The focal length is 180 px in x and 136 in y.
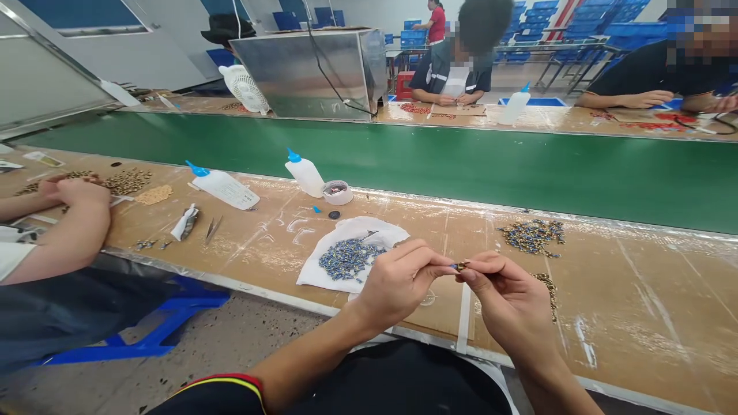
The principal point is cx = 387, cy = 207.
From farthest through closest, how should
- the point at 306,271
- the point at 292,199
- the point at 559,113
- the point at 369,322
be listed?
the point at 559,113 > the point at 292,199 > the point at 306,271 > the point at 369,322

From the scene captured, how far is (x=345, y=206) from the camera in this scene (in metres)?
0.55

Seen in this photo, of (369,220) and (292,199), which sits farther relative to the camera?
(292,199)

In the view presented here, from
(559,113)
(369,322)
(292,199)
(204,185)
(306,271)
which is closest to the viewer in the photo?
(369,322)

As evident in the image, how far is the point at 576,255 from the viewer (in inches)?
16.70

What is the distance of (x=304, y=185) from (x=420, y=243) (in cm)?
44.2

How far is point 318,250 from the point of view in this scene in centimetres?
44.3

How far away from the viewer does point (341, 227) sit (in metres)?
0.46

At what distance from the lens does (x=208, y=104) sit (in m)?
1.32

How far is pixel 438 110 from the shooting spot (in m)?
1.04

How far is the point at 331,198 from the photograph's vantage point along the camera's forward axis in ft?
1.75

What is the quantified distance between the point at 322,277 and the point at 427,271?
0.983 feet

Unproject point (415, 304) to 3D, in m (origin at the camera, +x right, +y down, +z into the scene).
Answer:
(0.027, 0.126, 0.178)

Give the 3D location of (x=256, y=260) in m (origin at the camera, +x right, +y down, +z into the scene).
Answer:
(-0.322, 0.174, 0.448)

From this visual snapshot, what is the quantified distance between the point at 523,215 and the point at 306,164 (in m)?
0.62

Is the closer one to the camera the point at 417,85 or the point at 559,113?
the point at 559,113

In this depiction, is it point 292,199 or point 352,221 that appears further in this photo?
point 292,199

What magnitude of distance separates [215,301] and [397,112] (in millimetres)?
1826

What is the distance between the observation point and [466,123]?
928mm

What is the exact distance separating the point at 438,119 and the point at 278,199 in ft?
3.08

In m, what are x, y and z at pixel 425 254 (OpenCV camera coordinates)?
(0.037, 0.063, 0.182)

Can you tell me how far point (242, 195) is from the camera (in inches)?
20.96

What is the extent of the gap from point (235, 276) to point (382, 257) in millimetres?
453
